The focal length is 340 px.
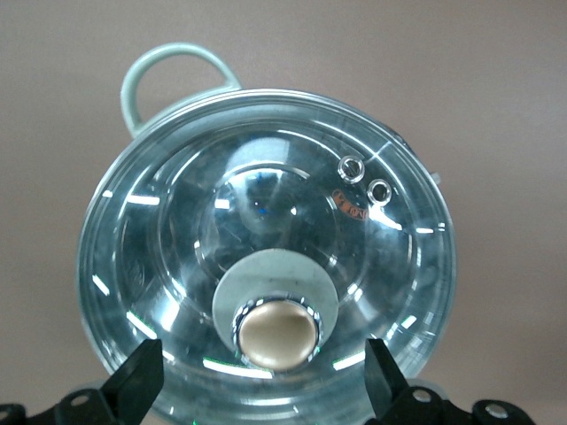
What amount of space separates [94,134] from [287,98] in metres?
0.216

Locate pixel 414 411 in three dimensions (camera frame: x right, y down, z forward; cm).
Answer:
(3.6, 5.5, 9.6)

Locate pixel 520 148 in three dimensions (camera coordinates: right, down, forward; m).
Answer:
(0.246, -0.072, 0.357)

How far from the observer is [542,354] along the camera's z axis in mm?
427

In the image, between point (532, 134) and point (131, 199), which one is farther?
point (532, 134)

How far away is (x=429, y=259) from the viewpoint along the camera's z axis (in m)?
0.235

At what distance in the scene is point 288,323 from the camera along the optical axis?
0.166m

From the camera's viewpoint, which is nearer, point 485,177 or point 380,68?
point 380,68

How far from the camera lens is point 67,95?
30.7cm

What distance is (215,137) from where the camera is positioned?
22.4 cm

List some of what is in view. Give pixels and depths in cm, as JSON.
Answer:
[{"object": "knob", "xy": [275, 333], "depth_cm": 16.6}]

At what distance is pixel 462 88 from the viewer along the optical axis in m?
0.337

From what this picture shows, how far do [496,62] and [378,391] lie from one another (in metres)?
0.345

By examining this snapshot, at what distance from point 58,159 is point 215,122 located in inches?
8.18

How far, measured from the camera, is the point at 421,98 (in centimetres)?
33.6

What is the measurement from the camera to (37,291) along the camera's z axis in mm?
350

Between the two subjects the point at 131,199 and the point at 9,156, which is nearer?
the point at 131,199

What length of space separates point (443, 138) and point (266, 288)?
265mm
